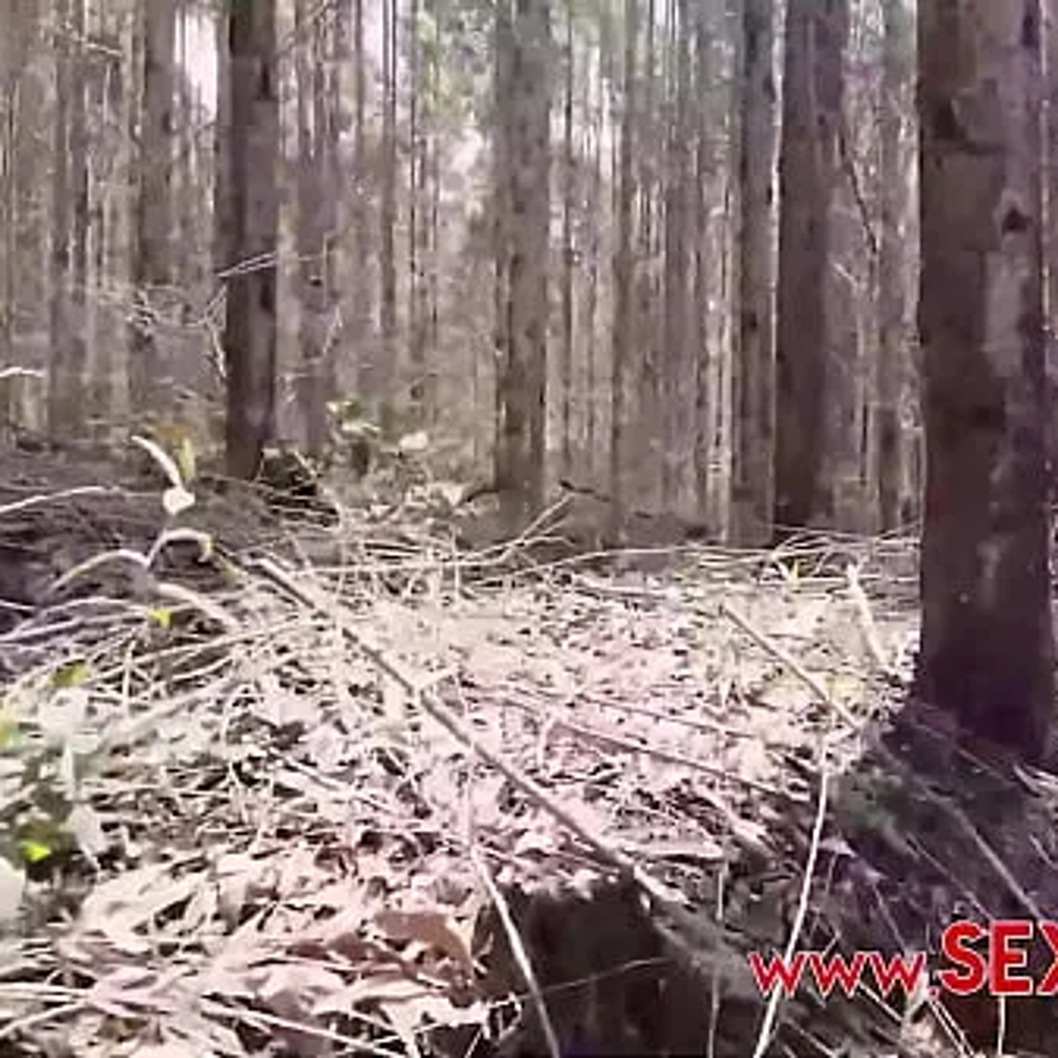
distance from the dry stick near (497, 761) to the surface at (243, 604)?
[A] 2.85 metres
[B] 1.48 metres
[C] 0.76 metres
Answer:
C
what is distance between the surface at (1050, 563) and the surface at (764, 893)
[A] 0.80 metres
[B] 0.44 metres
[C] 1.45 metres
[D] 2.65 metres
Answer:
A
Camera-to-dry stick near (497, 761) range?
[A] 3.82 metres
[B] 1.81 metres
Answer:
A
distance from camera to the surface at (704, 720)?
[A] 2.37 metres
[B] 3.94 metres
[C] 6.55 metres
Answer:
B
